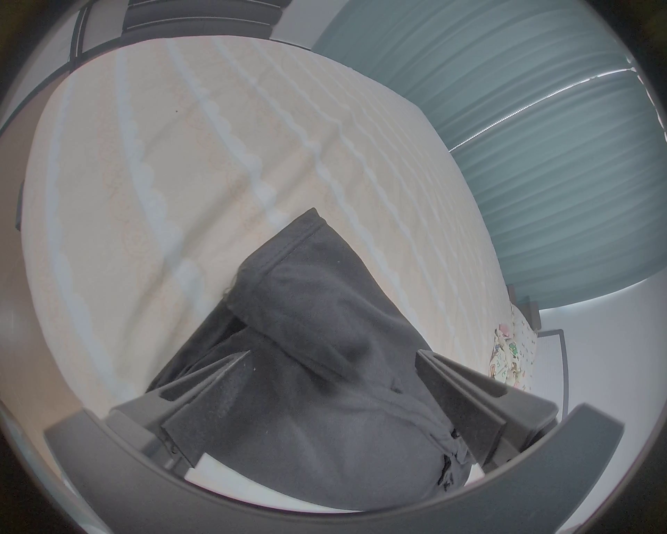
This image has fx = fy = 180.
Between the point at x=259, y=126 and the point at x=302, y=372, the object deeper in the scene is the point at x=259, y=126.
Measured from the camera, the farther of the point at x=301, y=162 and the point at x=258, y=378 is the point at x=301, y=162.
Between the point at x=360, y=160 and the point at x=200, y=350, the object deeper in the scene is the point at x=360, y=160.
